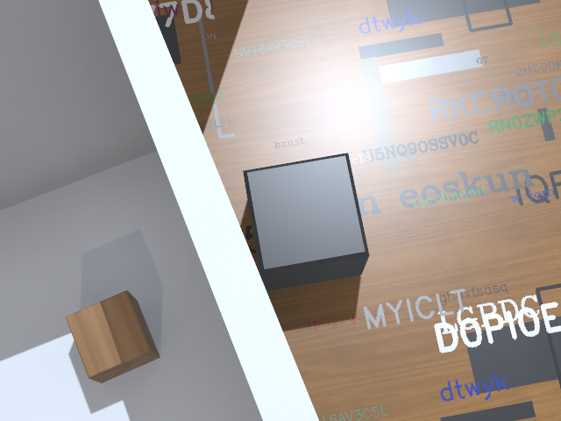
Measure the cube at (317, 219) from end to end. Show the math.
Physical size ≈ 4.1 cm
Opposite edges: (253, 231), (360, 212)
Size in pixels = √((360 - 253)² + (231 - 212)²) = 109 px
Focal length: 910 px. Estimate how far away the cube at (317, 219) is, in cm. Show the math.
Depth = focal length · physical size / size in pixels = 910 · 4.1 / 109 = 34.2 cm
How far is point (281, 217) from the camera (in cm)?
34.8
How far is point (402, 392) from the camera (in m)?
0.372
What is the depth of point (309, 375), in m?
0.374
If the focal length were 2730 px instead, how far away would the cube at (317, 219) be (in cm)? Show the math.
Depth = focal length · physical size / size in pixels = 2730 · 4.1 / 109 = 102.7 cm
